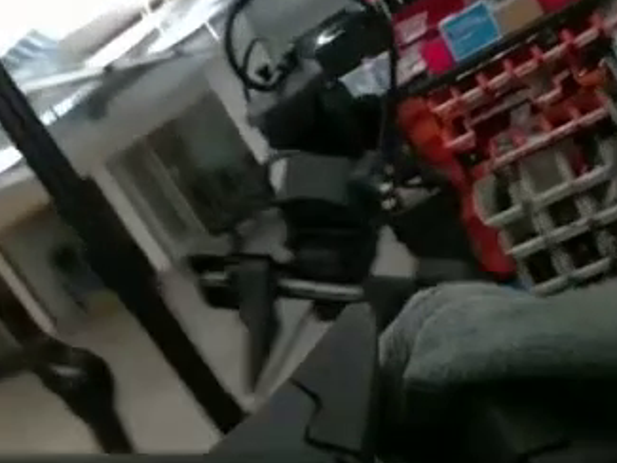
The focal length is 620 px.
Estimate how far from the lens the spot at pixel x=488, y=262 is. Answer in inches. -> About 107.6 in
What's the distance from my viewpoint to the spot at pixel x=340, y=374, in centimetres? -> About 7.6 cm
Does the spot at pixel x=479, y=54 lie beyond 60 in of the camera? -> Yep
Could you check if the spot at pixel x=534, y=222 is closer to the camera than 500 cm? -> Yep
